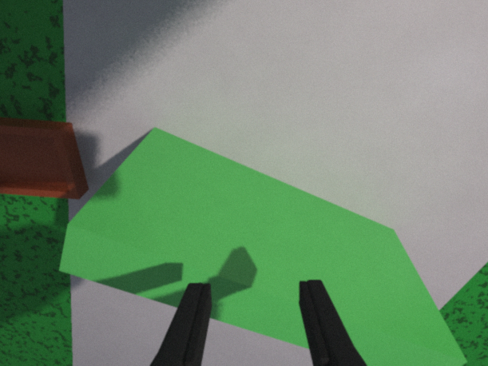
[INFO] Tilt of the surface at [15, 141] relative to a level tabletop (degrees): 0
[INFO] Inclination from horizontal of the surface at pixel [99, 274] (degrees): 0
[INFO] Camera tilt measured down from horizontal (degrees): 58
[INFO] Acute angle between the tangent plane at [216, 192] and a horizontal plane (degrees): 90
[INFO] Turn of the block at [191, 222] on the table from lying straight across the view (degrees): 24
